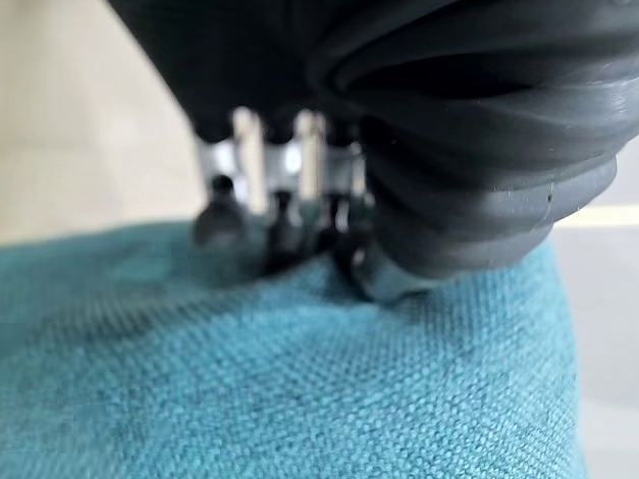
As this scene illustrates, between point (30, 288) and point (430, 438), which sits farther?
point (30, 288)

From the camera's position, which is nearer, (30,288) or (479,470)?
(479,470)

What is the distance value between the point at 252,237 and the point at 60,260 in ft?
0.19

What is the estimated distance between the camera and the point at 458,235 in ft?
0.20

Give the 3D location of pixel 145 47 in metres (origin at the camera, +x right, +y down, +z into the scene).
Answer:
(-0.038, -0.041, 0.072)

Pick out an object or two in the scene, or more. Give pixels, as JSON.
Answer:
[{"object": "teal cloth", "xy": [298, 384]}]

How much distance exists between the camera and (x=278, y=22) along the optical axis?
63 millimetres

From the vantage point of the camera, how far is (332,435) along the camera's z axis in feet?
0.21

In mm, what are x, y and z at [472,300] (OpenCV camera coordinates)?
(37, 15, 76)

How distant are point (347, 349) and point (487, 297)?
37 millimetres

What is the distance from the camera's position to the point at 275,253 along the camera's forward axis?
3.95 inches

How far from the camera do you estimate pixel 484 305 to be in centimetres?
7.6

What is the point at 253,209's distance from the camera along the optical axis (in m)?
0.11

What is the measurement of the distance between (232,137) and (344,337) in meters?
0.07

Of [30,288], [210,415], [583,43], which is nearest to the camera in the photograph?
[583,43]

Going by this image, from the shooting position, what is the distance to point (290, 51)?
6.7 cm

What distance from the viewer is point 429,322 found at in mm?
75
